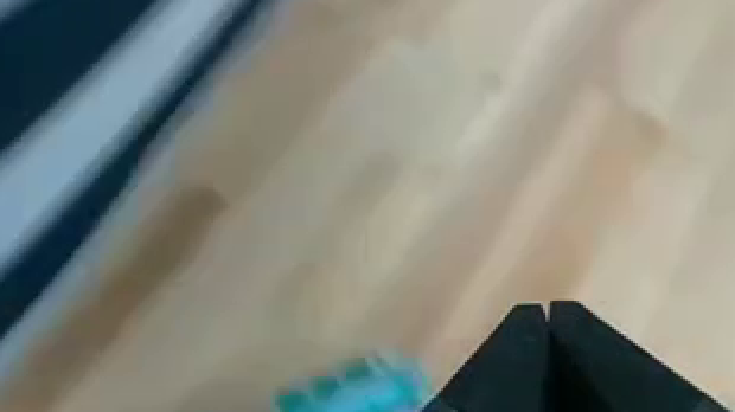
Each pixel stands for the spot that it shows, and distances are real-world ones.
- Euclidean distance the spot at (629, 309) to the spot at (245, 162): 21.9 cm
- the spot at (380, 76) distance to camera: 46.2 cm
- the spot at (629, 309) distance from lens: 37.7 cm
